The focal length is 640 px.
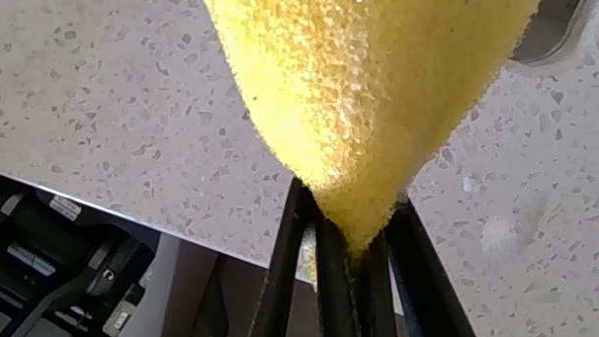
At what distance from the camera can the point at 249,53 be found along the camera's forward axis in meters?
0.097

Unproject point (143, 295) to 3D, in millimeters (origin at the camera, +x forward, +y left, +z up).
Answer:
(954, 236, -194)

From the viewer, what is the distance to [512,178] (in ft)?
0.754

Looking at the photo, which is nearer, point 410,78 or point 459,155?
point 410,78

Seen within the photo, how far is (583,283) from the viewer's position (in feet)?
0.777

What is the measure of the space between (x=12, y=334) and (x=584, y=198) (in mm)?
802

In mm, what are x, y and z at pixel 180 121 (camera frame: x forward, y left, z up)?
(232, 43, 17)

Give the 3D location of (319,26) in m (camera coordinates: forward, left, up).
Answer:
(0.092, -0.003, 0.020)

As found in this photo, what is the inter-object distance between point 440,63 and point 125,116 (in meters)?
0.162

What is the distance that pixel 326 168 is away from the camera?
0.332 feet

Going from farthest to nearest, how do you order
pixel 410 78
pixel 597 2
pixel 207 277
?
pixel 207 277, pixel 597 2, pixel 410 78

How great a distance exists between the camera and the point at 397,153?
0.326 feet

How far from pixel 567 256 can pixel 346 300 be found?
0.170m

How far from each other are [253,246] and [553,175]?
0.112 meters

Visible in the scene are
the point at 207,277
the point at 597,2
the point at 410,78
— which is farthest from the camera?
the point at 207,277

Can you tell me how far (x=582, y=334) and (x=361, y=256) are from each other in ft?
0.577

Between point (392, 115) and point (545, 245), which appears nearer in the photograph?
point (392, 115)

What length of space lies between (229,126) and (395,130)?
0.141m

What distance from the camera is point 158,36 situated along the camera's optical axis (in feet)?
0.742

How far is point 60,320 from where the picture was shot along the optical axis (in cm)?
101.9

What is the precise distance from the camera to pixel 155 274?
947mm

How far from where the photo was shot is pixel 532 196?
231mm
